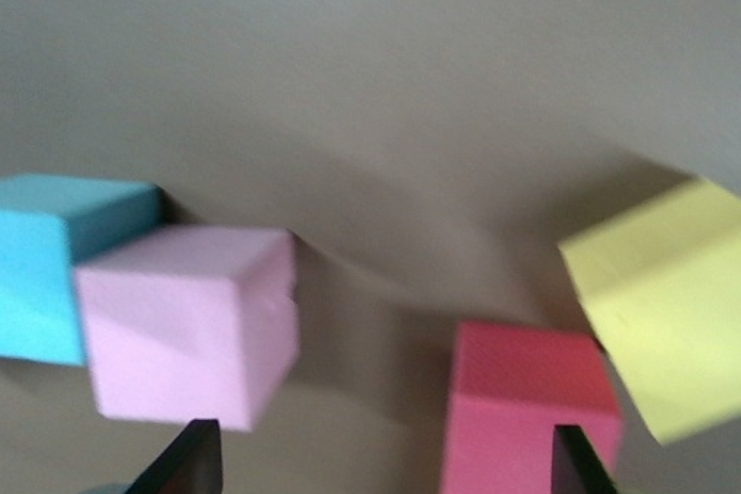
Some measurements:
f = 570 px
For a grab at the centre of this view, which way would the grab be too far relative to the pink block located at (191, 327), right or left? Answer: right
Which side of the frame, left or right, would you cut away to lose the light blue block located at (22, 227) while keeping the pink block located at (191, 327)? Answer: left
